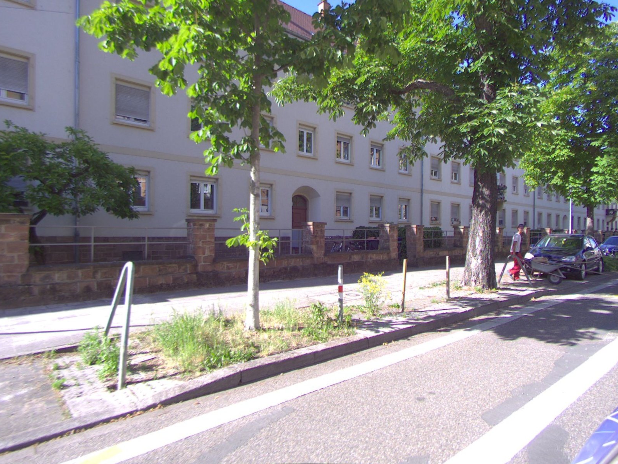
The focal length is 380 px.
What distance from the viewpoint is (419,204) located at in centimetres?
2509

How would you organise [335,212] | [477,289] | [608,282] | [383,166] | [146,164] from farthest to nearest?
[383,166], [335,212], [146,164], [608,282], [477,289]

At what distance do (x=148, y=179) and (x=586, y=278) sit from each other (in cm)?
1538

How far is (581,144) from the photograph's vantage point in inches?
694

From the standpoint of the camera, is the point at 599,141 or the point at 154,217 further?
the point at 599,141

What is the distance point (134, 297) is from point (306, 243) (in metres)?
5.20

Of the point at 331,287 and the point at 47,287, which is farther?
the point at 331,287

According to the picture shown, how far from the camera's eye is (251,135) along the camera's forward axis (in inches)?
204

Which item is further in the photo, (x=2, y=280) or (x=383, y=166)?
(x=383, y=166)

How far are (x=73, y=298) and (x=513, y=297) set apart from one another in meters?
8.91

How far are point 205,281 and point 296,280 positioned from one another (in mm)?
2490

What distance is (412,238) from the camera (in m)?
14.9

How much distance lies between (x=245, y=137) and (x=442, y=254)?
12.6 metres

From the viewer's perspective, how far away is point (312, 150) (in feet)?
63.3

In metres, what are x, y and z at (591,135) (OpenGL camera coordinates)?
(12.00, 3.94, -16.12)

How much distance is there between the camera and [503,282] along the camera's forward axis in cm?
1106

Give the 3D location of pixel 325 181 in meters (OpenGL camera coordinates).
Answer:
(0.82, 2.49, -19.67)

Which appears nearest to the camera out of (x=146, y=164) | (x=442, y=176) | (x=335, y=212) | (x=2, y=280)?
(x=2, y=280)

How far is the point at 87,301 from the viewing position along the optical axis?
24.1 ft

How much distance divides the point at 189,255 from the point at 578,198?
16594mm

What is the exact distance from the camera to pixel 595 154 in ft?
53.1

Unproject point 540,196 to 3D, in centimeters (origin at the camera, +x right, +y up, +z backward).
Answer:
(2351, 348, -3865)

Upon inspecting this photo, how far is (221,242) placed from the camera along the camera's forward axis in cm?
1593
